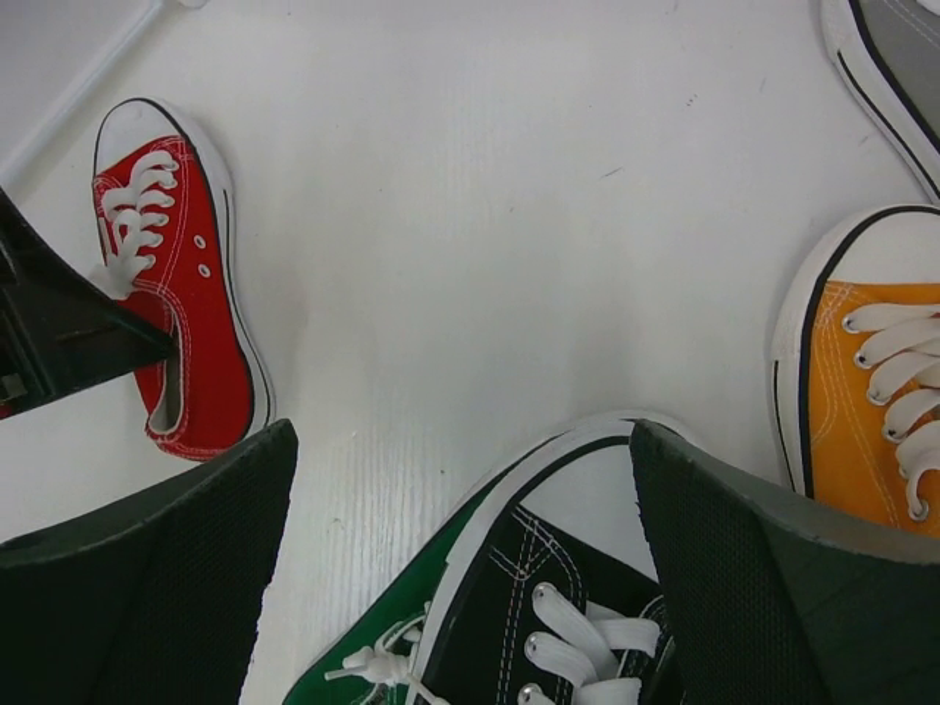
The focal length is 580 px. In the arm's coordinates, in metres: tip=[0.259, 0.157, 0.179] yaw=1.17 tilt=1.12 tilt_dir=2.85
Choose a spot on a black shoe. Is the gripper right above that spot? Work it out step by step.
Black shoe: at (573, 602)
Spot straight below the gripper: (529, 466)
Gap right in the picture: about 0.024 m
Gap up in the picture: about -0.053 m
Picture right, in the arm's axes = (cos(yaw), sin(yaw)) = (cos(1.17), sin(1.17)) = (0.390, 0.921)
Picture up, in the arm's axes = (-sin(yaw), cos(yaw)) = (-0.921, 0.390)
Move = gap right * picture right + gap up * picture up = 0.024 * (0.390, 0.921) + (-0.053) * (-0.921, 0.390) = (0.058, 0.001) m
Goal = tip + move = (0.259, 0.157) + (0.058, 0.001) = (0.317, 0.158) m
Length of the move = sqrt(0.058^2 + 0.001^2) = 0.058 m
Lined up (within 0.02 m)? 0.058 >= 0.02, so no
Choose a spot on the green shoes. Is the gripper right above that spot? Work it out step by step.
Green shoes: at (428, 619)
Spot straight below the gripper: (529, 466)
Gap right in the picture: about -0.033 m
Gap up in the picture: about -0.063 m
Picture right, in the arm's axes = (cos(yaw), sin(yaw)) = (cos(1.17), sin(1.17)) = (0.390, 0.921)
Picture up, in the arm's axes = (-sin(yaw), cos(yaw)) = (-0.921, 0.390)
Move = gap right * picture right + gap up * picture up = -0.033 * (0.390, 0.921) + (-0.063) * (-0.921, 0.390) = (0.045, -0.055) m
Goal = tip + move = (0.259, 0.157) + (0.045, -0.055) = (0.304, 0.102) m
Length of the move = sqrt(0.045^2 + (-0.055)^2) = 0.071 m
Lined up (within 0.02 m)? 0.071 >= 0.02, so no
